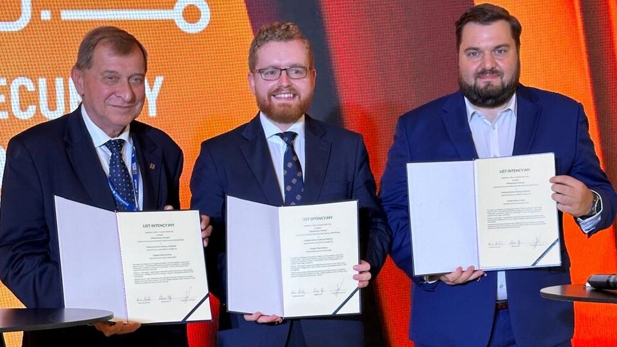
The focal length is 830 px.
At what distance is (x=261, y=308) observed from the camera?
110 inches

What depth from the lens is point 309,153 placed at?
2.98 meters

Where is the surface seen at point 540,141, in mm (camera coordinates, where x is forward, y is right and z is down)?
(3042, 853, -119)

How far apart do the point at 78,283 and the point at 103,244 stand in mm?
145

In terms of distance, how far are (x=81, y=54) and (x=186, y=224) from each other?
0.74 metres

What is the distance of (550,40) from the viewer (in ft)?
15.0

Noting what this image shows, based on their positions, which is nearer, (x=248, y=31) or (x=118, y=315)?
(x=118, y=315)

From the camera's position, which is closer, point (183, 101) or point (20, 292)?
point (20, 292)

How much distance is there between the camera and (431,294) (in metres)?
3.07

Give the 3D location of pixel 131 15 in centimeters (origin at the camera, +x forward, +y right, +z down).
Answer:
(432, -92, -82)

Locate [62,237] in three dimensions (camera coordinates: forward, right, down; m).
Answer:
(2.60, -0.76, 0.20)

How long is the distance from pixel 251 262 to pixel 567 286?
107 cm

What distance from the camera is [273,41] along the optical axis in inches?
117

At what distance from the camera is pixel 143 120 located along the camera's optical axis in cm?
432

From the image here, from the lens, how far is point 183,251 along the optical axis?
8.99 feet

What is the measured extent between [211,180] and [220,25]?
5.42ft

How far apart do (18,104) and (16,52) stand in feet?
0.87

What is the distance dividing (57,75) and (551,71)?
263cm

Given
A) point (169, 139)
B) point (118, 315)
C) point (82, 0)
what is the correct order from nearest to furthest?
point (118, 315) → point (169, 139) → point (82, 0)

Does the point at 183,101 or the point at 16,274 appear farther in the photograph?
the point at 183,101

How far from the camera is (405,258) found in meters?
3.08

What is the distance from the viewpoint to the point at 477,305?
294cm

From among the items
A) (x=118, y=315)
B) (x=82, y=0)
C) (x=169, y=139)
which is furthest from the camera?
(x=82, y=0)
